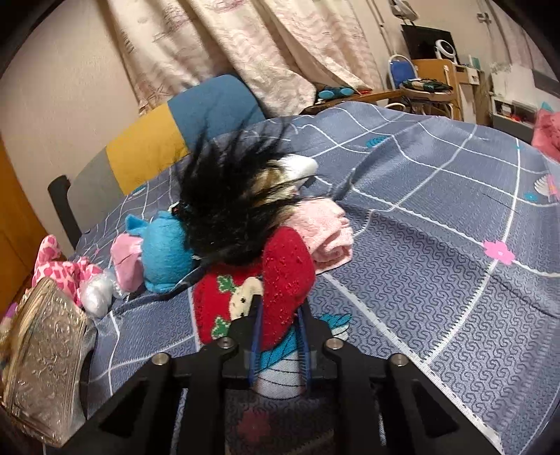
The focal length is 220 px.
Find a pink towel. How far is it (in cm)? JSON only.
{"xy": [319, 222], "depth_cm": 13.7}
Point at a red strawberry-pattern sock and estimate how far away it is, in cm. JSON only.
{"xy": [288, 271], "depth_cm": 10.1}
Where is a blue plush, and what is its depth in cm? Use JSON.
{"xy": [166, 259], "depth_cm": 18.3}
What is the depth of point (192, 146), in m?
0.83
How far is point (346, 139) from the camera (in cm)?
33.7
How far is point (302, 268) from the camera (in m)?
0.10
